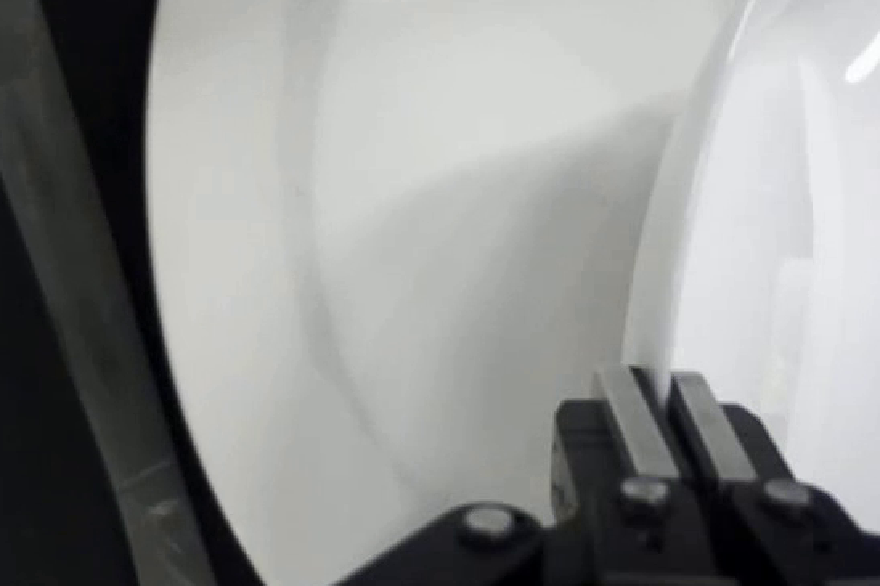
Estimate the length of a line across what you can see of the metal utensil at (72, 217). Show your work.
Actual size: about 1.4 cm
Endpoints: (21, 234), (102, 208)
Size in pixels = sqrt((102 - 21)^2 + (234 - 208)^2) = 85 px
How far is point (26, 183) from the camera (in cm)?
17.5
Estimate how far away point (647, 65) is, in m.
0.281
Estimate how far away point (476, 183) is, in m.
0.242
